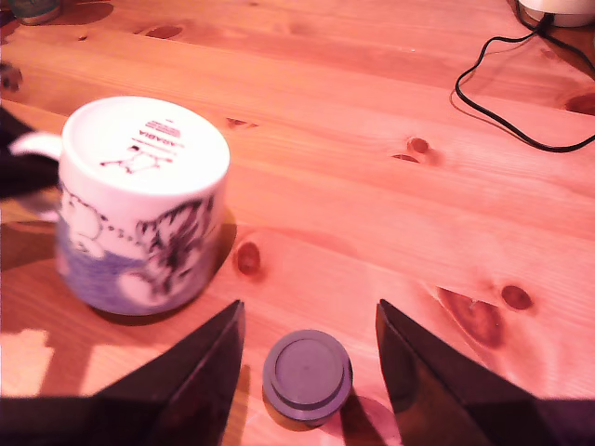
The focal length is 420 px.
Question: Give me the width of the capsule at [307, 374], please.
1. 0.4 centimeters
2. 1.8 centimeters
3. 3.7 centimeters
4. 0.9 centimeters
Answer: 3

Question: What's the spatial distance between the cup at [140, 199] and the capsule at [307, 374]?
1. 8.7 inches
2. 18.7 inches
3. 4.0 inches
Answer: 3

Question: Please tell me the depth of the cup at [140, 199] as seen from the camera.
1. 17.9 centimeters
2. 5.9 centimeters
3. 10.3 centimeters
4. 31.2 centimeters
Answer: 1

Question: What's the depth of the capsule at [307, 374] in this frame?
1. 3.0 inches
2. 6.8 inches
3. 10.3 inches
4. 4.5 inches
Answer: 2

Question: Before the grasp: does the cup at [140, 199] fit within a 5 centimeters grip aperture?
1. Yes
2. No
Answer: 2

